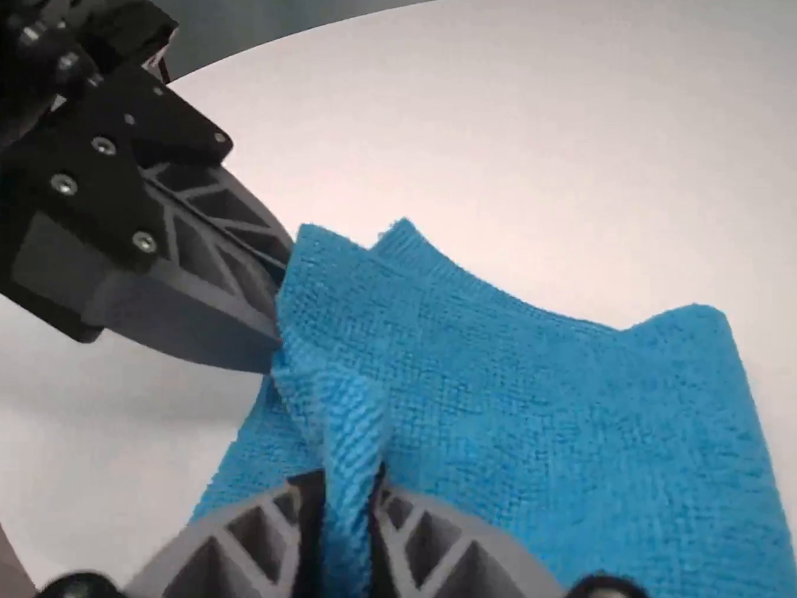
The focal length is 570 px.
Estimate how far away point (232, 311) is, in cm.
12.5
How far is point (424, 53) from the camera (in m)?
0.495
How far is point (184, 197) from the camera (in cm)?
13.3
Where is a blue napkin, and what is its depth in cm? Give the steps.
Pixel: (612, 449)
Edge pixels: (224, 457), (787, 529)
Apparent size = √((787 − 224)² + (529 − 457)²) = 568 px
Actual size ≈ 12.7 cm
Distance from the camera = focal length × actual size / apparent size = 570 × 12.7 / 568 = 12.7 cm
